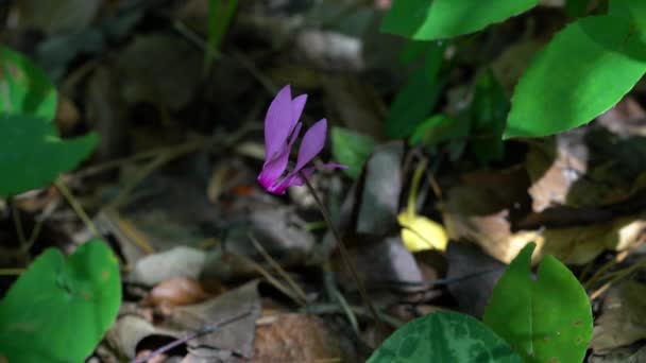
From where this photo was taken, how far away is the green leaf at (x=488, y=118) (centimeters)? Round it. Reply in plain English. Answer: The range from the camera to the green leaf at (x=488, y=118) is 36 centimeters.
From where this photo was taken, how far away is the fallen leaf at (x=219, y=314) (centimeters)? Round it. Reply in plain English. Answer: The range from the camera to the fallen leaf at (x=219, y=314) is 32 centimeters.
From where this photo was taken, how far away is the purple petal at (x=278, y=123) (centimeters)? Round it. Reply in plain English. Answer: The range from the camera to the purple petal at (x=278, y=123) is 25 centimeters.
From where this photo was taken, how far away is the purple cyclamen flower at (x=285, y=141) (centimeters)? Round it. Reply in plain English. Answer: The range from the camera to the purple cyclamen flower at (x=285, y=141) is 25 centimeters.
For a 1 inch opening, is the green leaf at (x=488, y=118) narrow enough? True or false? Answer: true
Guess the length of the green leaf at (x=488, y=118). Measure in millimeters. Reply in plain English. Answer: The maximum extent of the green leaf at (x=488, y=118) is roughly 32 millimeters.
